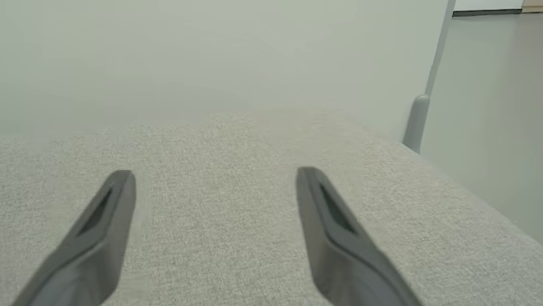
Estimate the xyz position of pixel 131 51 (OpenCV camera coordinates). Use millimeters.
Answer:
(-262, -191, 725)

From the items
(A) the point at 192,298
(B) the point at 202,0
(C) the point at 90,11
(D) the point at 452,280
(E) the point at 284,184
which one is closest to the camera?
(A) the point at 192,298

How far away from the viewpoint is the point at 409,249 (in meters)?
0.326

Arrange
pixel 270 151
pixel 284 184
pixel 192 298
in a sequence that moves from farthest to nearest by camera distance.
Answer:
pixel 270 151
pixel 284 184
pixel 192 298

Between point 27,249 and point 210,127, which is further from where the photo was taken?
point 210,127

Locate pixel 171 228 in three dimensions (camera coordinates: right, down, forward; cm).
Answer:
(-7.8, 5.9, 30.7)

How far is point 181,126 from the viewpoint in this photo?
472mm

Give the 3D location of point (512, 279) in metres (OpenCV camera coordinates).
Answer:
(0.169, 0.090, 0.319)

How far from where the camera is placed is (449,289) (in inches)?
11.77

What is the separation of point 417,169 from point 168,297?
0.986ft

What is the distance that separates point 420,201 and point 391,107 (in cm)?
65.2

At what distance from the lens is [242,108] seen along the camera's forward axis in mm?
864

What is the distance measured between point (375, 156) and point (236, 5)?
17.62 inches

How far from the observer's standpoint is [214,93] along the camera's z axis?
0.829 metres

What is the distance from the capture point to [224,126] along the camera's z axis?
0.482 meters

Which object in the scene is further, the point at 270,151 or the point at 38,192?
the point at 270,151

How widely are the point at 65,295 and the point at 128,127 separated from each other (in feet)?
1.383

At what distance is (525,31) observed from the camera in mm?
3251

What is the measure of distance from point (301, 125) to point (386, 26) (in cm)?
49.5

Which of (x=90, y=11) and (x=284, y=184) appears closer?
(x=284, y=184)

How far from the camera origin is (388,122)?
102.4cm

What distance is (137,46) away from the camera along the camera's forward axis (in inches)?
28.56

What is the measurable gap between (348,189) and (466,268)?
0.363ft
